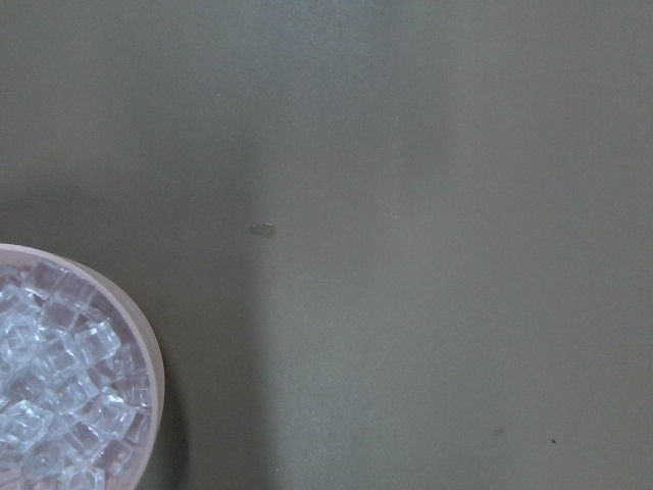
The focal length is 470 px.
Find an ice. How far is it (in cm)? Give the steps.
Position in the image: (98, 342)
Opposite edges: (81, 350), (114, 333)
Size in the image = sqrt((114 - 81)^2 + (350 - 333)^2) = 37 px
Real size: about 2.5 cm
Depth = focal length * real size / size in the image = 470 * 2.5 / 37 = 31.8 cm
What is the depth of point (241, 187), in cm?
38.6
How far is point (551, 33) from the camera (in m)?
0.39
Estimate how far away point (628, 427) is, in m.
0.39
